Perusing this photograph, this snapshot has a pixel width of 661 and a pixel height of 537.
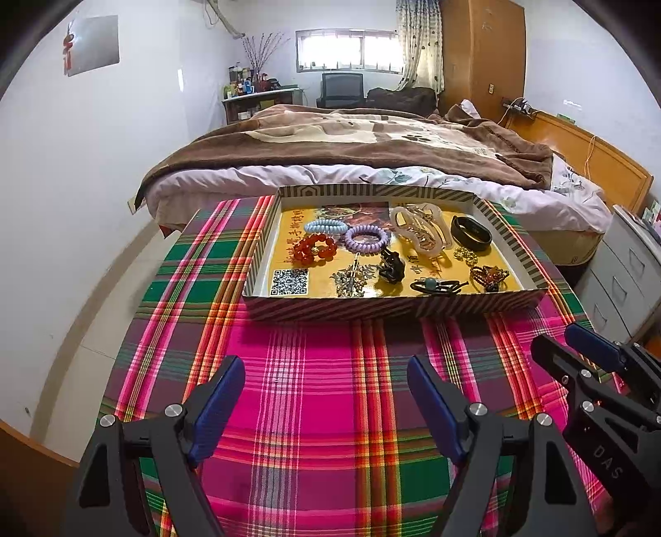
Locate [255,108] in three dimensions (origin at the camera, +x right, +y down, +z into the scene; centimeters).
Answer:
(-73.9, -186.1, 205.8)

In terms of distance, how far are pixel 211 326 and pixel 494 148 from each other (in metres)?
1.62

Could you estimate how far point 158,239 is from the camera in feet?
4.22

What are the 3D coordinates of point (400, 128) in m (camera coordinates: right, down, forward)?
(0.394, -0.864, 1.128)

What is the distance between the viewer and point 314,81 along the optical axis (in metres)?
2.05

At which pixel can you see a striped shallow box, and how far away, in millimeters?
[393,308], 217 millimeters

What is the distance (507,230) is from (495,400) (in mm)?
238

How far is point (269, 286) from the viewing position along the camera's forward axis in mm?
264

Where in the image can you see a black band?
(471, 234)

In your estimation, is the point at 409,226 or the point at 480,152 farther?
the point at 480,152

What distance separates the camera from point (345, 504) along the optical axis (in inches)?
4.84

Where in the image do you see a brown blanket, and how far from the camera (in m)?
(372, 141), 0.865 m

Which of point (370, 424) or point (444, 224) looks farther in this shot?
point (444, 224)

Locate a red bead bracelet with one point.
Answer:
(315,247)

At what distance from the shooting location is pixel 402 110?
184.1cm

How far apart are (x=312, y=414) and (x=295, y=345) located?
6.5 cm

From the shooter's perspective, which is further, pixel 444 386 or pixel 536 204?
pixel 536 204

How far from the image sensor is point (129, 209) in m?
1.09

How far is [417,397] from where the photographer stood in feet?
0.33

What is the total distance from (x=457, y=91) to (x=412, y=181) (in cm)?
201.6

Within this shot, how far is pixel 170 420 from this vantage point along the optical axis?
0.07m
